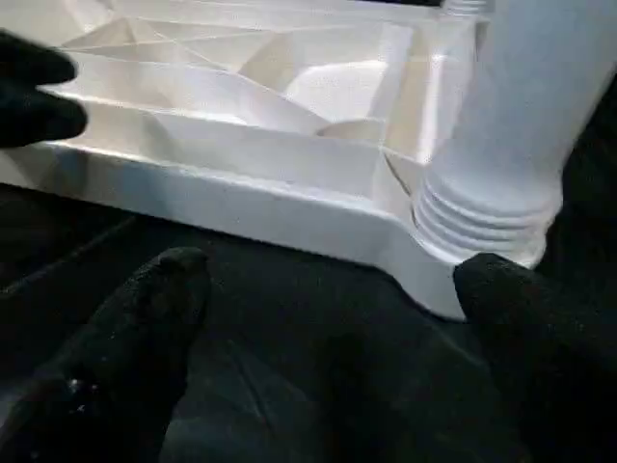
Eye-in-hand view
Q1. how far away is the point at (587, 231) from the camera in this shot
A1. around 24.2 centimetres

